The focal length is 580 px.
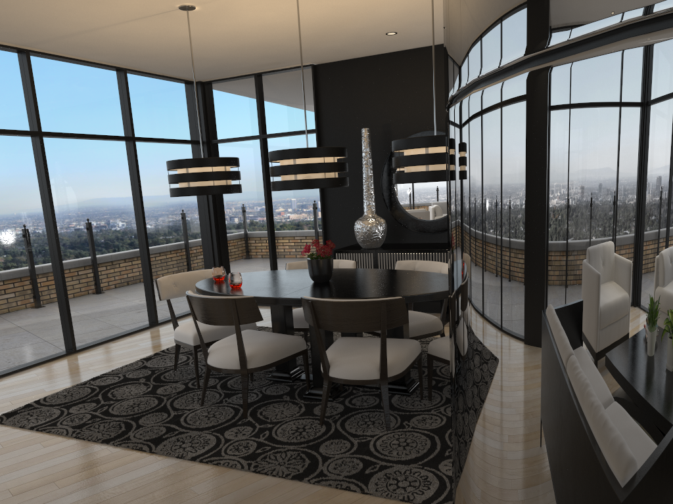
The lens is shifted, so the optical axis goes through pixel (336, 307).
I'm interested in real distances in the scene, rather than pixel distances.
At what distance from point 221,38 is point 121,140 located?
5.53ft

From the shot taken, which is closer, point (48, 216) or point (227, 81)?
point (48, 216)

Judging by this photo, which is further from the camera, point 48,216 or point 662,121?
point 48,216

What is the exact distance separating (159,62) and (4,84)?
1.48 meters

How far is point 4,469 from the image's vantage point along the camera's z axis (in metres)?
3.21

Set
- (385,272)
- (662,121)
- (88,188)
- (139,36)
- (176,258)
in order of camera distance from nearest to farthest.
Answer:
1. (662,121)
2. (385,272)
3. (139,36)
4. (88,188)
5. (176,258)

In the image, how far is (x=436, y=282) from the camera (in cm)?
380

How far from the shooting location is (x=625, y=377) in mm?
243

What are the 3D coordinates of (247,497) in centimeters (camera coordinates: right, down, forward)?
(-42, 91, 276)

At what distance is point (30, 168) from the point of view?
16.8 ft

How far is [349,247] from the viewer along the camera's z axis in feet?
20.4

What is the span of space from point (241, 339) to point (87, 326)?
283 centimetres

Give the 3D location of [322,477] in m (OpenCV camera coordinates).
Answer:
(-0.07, 0.85, 2.88)

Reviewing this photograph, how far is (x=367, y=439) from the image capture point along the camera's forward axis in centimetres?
328

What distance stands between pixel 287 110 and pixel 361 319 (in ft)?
13.6

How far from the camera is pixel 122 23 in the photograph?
14.6 feet

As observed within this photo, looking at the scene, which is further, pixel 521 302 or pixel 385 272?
pixel 385 272

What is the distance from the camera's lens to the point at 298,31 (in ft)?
16.3

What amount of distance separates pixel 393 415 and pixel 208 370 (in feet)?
4.19

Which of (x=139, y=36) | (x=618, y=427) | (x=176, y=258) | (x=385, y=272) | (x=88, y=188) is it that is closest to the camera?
(x=618, y=427)

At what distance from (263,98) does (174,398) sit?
402cm

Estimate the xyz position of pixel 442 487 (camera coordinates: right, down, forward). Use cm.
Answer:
(50, 85, 271)

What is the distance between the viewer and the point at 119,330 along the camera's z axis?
20.0ft
